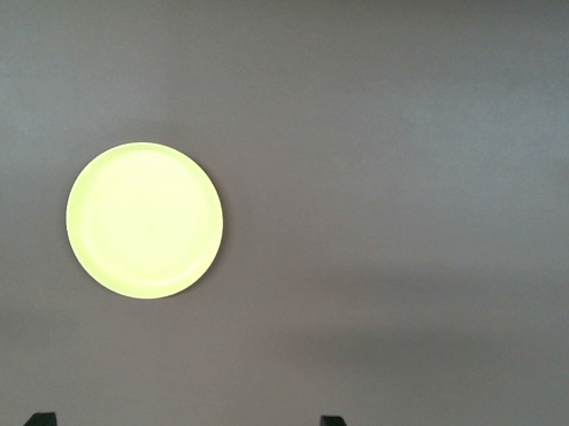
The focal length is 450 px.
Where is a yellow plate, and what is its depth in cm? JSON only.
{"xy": [145, 216], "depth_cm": 53.5}
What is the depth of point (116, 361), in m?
0.573
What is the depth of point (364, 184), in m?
0.529
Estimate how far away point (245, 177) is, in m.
0.530
